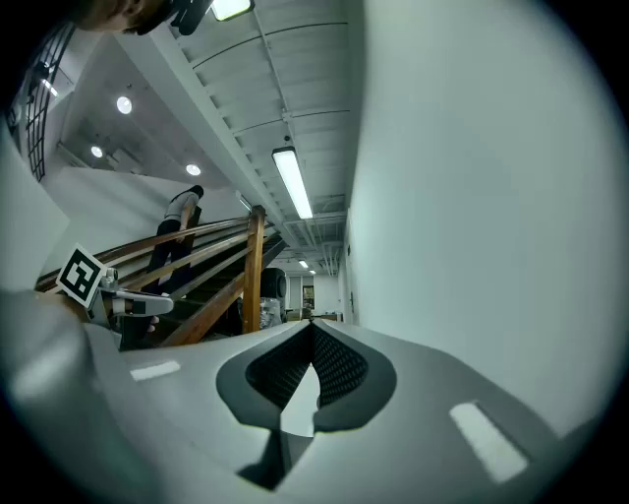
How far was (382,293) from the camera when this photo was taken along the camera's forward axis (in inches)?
30.46

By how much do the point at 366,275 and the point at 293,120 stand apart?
4.857 feet

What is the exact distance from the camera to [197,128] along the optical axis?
0.813 m

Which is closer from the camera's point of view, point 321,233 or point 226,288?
point 226,288

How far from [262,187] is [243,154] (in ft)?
1.735

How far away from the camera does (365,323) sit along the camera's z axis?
48.12 inches

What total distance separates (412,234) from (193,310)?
1655 mm

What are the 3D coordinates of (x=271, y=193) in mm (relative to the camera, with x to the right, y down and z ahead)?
(-593, -802, 2071)

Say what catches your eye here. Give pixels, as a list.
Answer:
- person (178, 209)

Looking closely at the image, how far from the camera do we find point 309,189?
6.633 ft

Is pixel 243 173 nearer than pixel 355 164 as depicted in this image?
No

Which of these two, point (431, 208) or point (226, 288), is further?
point (226, 288)

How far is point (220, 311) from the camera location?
1.214m

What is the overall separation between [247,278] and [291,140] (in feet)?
5.161

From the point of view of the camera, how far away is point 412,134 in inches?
12.98

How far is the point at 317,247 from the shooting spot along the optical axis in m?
3.535

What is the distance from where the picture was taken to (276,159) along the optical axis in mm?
1130

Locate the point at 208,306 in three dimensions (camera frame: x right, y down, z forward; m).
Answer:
(-0.895, 0.507, 1.090)
